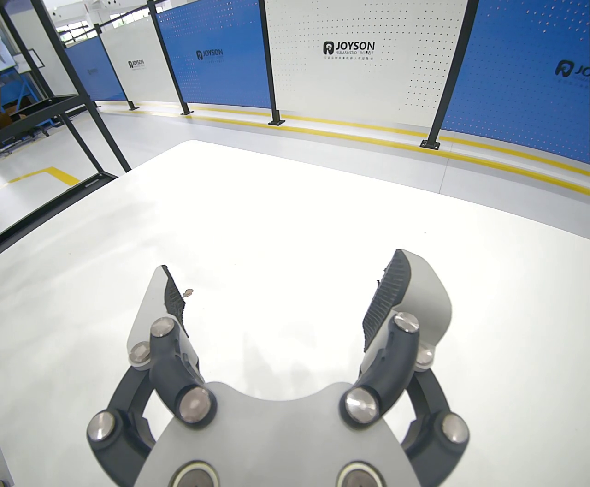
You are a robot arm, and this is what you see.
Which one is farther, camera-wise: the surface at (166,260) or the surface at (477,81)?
The surface at (477,81)

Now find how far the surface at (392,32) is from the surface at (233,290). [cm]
200.3 centimeters

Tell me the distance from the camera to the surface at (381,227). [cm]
32.9 centimeters

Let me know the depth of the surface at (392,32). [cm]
135.6 centimeters

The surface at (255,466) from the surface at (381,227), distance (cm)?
32.5 centimeters

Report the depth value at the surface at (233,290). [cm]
28.2 centimeters

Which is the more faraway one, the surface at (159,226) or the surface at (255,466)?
The surface at (159,226)

